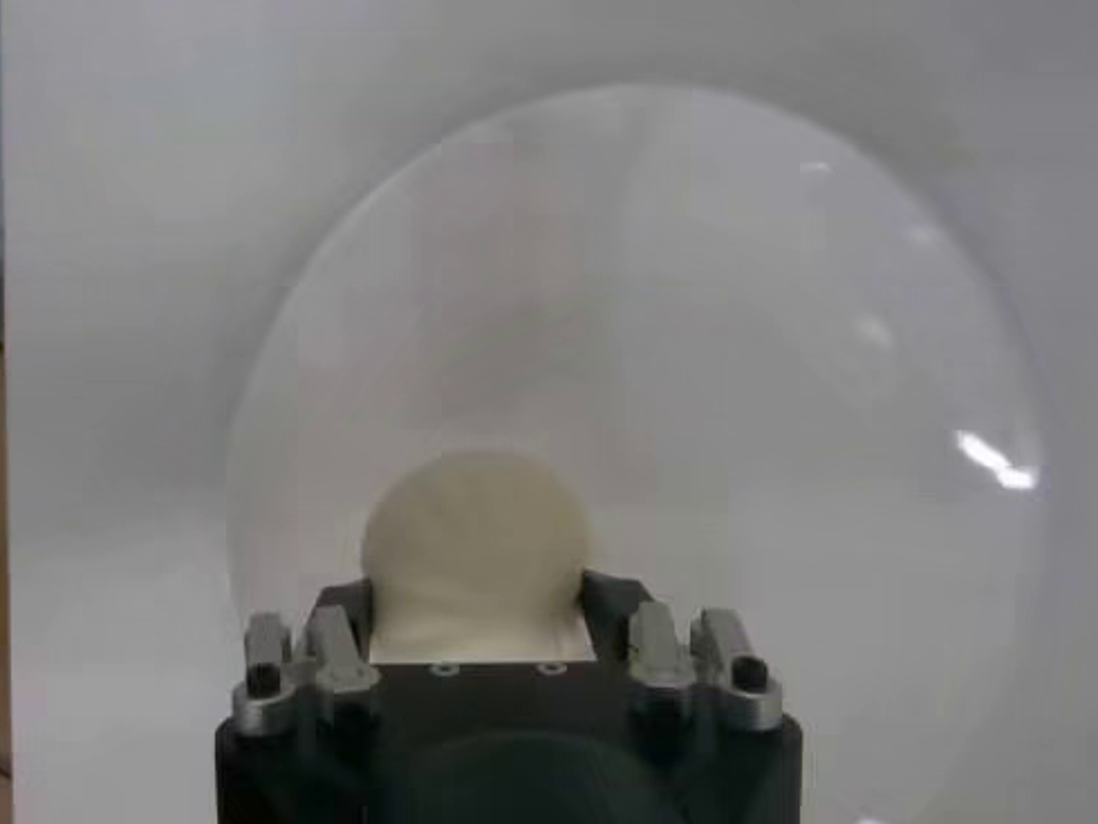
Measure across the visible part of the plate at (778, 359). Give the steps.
True span ≈ 30.4 cm
Edge pixels: (295, 288), (1033, 553)
Span in pixels = √((1033 - 295)² + (553 - 288)²) = 784 px
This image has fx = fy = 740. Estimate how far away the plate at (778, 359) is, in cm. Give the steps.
Depth = focal length · true span / span in pixels = 740 · 30.4 / 784 = 28.7 cm
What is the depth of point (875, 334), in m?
0.29
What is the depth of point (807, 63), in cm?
29.3
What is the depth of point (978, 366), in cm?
28.2
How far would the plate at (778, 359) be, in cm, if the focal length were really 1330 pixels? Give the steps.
Depth = focal length · true span / span in pixels = 1330 · 30.4 / 784 = 51.6 cm
